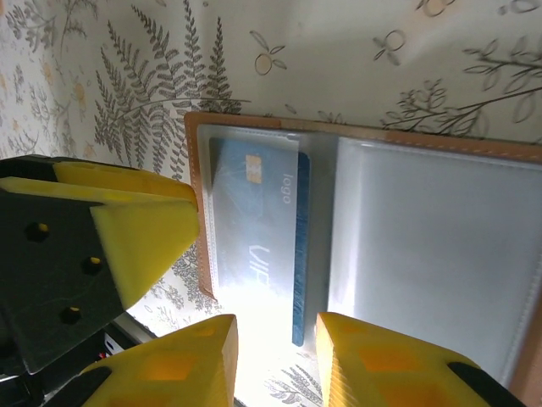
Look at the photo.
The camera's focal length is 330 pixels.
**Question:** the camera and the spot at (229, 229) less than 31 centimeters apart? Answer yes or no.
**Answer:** Yes

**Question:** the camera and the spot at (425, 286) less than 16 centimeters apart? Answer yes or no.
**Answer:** Yes

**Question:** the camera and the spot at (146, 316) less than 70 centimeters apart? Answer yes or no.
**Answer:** Yes

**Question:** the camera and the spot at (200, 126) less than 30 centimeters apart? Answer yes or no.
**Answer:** Yes

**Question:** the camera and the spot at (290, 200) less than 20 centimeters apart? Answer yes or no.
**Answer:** Yes

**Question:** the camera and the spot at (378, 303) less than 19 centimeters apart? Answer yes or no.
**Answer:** Yes

